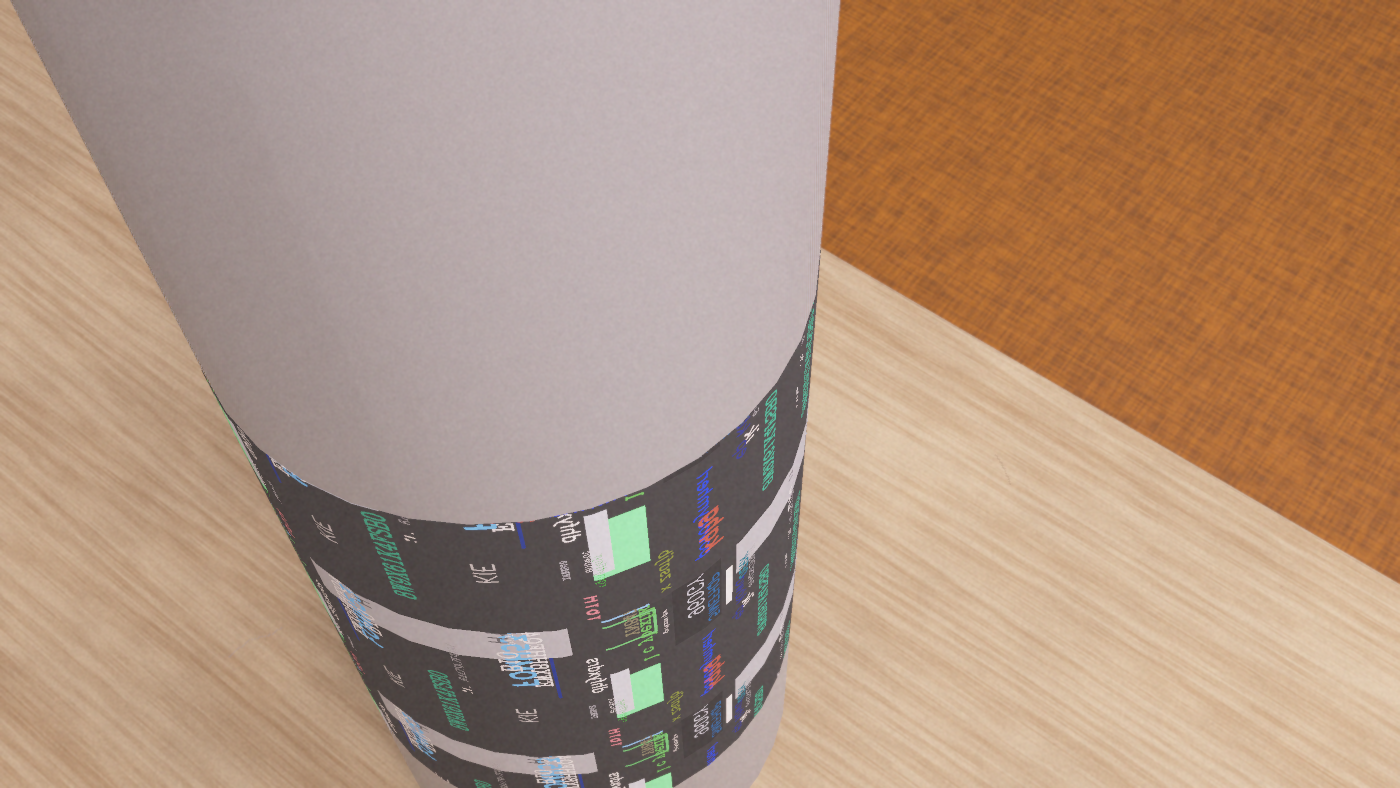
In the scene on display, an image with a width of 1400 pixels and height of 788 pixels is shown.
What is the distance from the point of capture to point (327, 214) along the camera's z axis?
0.464 feet

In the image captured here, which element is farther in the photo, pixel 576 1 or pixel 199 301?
pixel 199 301

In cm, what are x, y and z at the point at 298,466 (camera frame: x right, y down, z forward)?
(-5.0, 0.9, 19.2)

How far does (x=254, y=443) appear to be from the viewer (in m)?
0.198

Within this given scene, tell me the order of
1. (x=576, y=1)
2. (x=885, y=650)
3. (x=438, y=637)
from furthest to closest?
(x=885, y=650)
(x=438, y=637)
(x=576, y=1)

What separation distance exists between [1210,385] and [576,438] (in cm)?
100.3

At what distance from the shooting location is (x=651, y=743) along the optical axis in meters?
0.267

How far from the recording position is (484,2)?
12.4cm

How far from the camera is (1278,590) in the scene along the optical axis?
1.161 feet

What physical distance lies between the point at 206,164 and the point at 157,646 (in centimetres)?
23.9

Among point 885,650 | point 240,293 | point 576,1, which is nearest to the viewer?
point 576,1

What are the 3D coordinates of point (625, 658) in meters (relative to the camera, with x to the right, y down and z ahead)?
(-0.011, 0.040, 0.233)

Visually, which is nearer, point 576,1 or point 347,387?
point 576,1

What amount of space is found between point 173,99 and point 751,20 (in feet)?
0.169

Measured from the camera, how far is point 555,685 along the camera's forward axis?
9.28 inches

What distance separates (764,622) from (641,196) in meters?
0.131

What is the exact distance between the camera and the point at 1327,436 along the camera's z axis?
3.546 ft

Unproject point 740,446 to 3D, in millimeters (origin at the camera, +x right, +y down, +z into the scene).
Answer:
(5, 7, 203)

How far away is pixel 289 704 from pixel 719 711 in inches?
4.63

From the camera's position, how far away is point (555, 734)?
0.830 ft

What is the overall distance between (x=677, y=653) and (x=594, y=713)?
19 mm

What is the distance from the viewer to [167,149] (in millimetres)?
141
